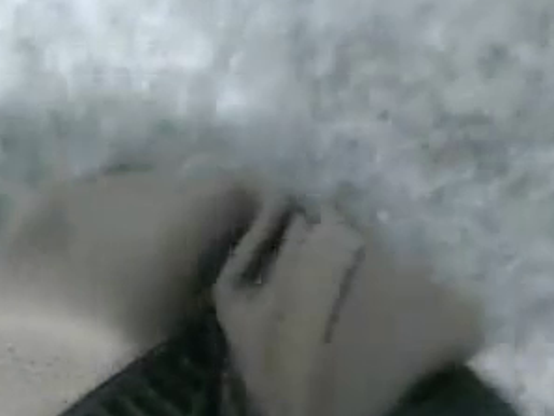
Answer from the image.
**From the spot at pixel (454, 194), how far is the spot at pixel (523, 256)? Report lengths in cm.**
1.4cm

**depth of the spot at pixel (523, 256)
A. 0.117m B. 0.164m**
A

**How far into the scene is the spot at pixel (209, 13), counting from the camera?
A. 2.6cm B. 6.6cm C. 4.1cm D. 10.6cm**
D

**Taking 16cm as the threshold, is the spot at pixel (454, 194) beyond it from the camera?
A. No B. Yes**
A

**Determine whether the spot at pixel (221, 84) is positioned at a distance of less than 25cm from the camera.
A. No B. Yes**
B

